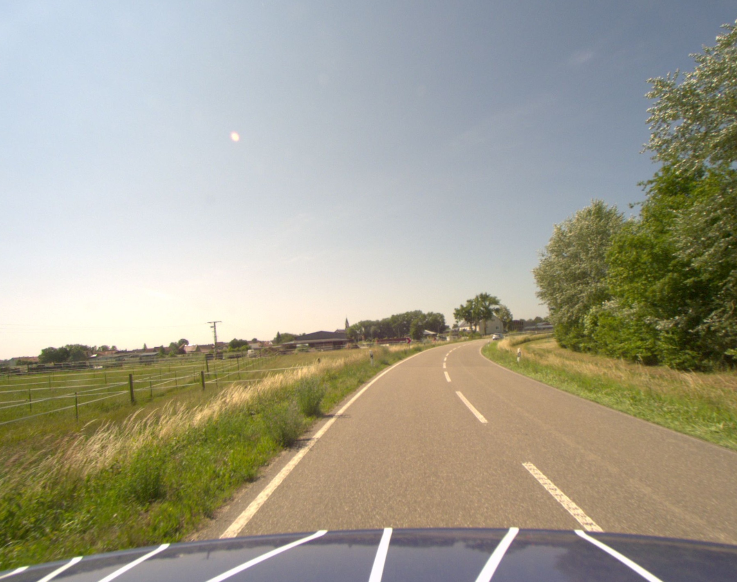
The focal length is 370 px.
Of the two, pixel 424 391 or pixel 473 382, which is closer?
pixel 424 391

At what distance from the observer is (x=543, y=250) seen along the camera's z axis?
3696cm

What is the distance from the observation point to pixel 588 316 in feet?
97.9

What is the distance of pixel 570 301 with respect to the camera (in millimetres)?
34013

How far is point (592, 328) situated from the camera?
29.0 m

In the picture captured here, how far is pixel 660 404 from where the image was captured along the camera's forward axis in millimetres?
6986

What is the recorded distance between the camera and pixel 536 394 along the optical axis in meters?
9.98

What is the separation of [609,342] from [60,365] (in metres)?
98.0

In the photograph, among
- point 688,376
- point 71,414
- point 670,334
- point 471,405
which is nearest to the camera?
point 471,405

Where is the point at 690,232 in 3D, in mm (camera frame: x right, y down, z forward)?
(12574, -2241, 14200)

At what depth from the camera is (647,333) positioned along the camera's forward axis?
1894 cm

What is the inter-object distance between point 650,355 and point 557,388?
45.7 feet

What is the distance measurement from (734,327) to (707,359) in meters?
2.86

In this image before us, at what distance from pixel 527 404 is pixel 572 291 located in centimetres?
2709

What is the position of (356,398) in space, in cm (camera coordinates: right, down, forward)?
(-30, 303, 1015)

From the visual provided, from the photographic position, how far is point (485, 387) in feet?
37.5

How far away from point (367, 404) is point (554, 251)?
1417 inches

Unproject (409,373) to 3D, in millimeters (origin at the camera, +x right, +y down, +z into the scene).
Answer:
(1928, 3760, 16304)

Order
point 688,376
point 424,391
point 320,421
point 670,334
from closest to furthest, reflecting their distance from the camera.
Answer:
point 320,421
point 424,391
point 688,376
point 670,334

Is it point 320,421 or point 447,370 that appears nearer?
point 320,421

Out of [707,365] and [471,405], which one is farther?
[707,365]

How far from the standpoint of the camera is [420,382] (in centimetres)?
1326

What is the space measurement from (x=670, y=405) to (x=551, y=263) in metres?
31.7
